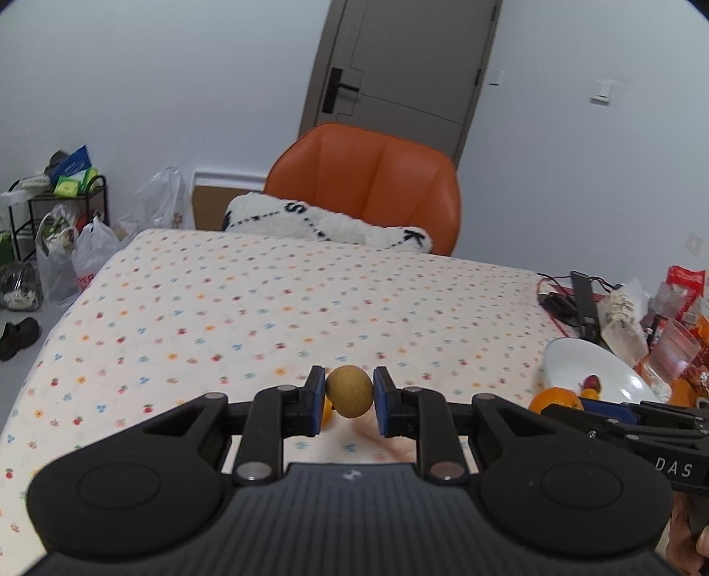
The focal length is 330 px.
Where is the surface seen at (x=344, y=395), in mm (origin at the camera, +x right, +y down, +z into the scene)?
(-3, 44, 145)

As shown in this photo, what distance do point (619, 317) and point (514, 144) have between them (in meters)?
1.170

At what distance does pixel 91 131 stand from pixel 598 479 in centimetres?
195.1

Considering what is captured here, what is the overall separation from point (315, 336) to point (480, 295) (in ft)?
0.869

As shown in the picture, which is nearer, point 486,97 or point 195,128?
point 195,128

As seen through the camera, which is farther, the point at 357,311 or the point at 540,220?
the point at 540,220

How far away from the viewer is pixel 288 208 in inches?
27.73

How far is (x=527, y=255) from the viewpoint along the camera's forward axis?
47.07 inches

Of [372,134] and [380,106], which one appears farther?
[380,106]

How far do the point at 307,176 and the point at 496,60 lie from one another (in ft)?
4.597

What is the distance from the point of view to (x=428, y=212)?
2.407 feet

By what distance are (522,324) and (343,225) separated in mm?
445

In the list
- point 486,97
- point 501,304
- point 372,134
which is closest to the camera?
point 501,304

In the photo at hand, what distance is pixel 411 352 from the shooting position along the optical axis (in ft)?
1.003

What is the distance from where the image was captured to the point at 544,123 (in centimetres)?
105.6

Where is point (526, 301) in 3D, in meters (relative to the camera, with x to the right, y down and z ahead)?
(0.275, 0.007, 0.471)

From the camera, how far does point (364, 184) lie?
79.2 centimetres

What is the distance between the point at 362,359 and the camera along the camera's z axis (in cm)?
28.4

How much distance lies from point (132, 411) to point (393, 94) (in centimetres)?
167.5

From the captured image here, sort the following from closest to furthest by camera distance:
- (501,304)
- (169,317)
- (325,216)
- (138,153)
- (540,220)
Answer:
(169,317), (501,304), (325,216), (540,220), (138,153)

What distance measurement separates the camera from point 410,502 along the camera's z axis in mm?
49

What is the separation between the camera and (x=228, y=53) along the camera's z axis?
113.8 centimetres

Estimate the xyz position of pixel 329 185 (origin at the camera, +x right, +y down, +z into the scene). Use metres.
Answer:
(-0.057, -0.275, 0.782)
